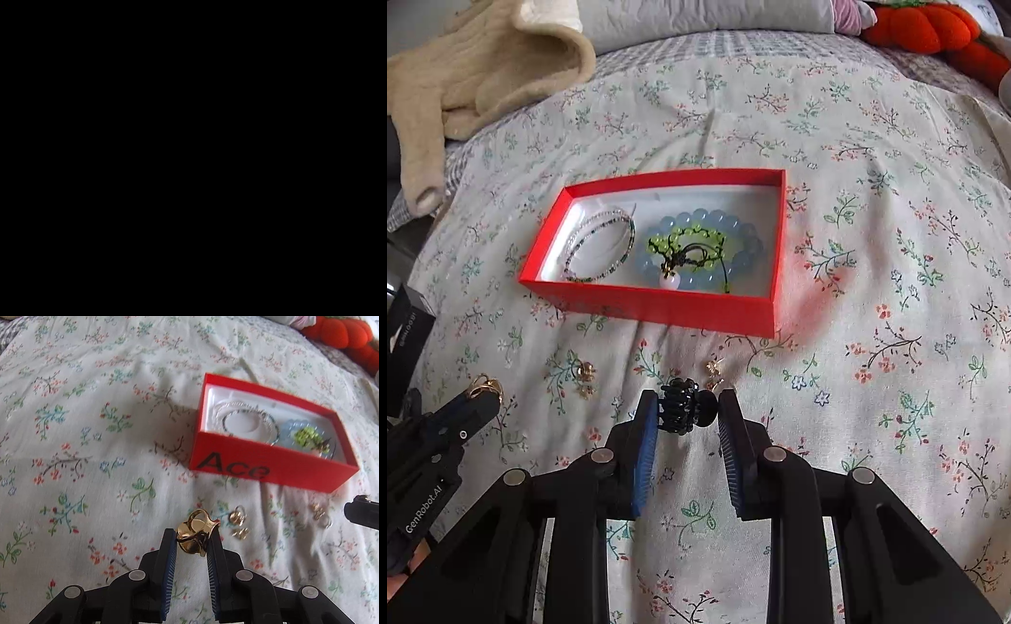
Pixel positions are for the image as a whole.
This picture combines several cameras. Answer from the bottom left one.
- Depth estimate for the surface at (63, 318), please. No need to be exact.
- 34 cm, roughly.
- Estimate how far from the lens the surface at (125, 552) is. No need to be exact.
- I'd estimate 15 cm.
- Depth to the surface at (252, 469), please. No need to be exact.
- Around 20 cm.
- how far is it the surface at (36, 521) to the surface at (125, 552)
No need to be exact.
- 8 cm
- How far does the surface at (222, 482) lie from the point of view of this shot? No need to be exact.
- Its depth is about 21 cm.
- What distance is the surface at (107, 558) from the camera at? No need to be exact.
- Around 14 cm.
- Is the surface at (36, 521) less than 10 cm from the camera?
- No.
